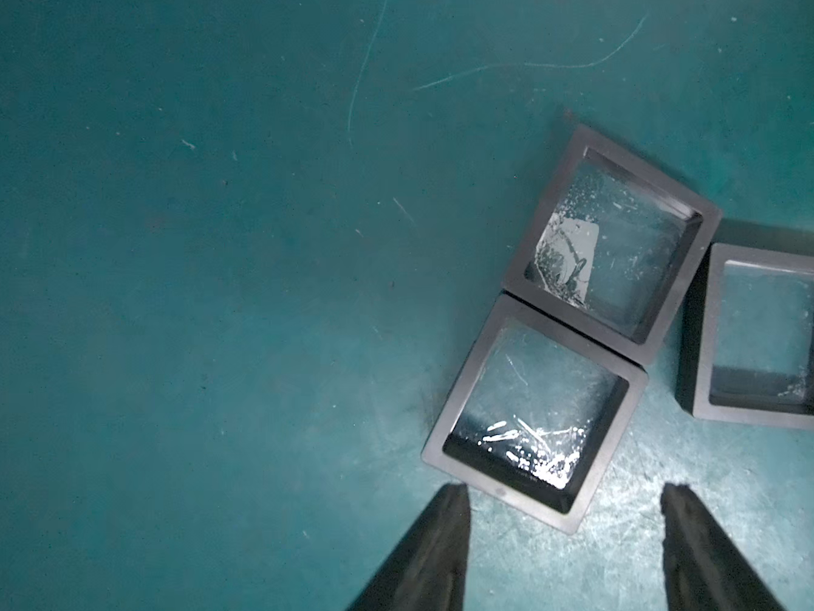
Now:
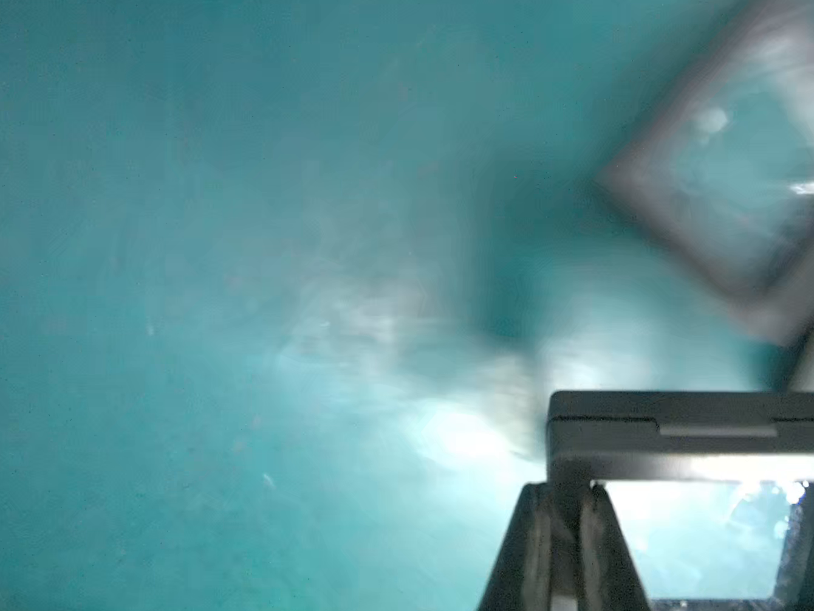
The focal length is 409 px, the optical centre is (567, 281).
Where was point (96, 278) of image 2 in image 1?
[197, 405]
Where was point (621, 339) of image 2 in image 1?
[559, 382]
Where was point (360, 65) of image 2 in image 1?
[348, 234]
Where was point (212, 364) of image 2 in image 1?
[270, 453]
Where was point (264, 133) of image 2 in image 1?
[294, 289]
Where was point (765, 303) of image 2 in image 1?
[652, 331]
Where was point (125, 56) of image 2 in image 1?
[213, 262]
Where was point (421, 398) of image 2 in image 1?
[416, 455]
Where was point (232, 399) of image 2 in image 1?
[285, 478]
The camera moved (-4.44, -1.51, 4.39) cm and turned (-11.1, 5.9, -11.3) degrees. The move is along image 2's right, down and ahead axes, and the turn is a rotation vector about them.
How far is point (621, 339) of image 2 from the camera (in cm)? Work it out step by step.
Same point in image 1: (559, 382)
Lens distortion: small
With the camera's turn undone = (559, 382) rotated by (11.1, -5.9, 11.3) degrees = (506, 294)
Shift in x = 506 - 621 = -115 px
Pixels from centre = 506 - 567 = -61 px
Depth = (focal length × move right - pixels from centre × move ahead) / shift = (409 × (-4.44) - (-61) × 4.39) / (-115) = (-1815.96 - (-267.79)) / (-115) = -1548.17 / (-115) = 13.5 cm
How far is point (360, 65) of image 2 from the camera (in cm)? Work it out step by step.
Same point in image 1: (348, 234)
Lens distortion: small, but non-square pixels can throw off triangulation
Estimated depth ≈ 10.8 cm
